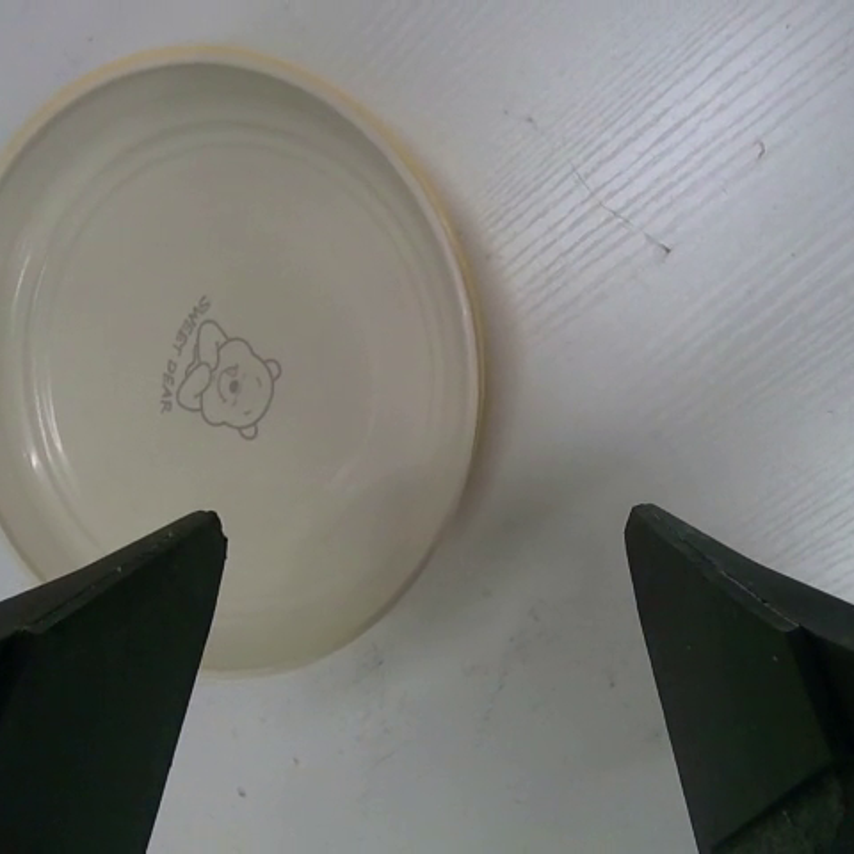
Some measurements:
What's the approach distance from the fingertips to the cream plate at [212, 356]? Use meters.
That'd be 0.087 m.

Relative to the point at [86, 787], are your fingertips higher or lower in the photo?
The fingertips are higher in the photo.

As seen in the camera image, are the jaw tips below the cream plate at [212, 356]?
Yes.

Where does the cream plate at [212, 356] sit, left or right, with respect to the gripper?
Left, as far as I can tell.

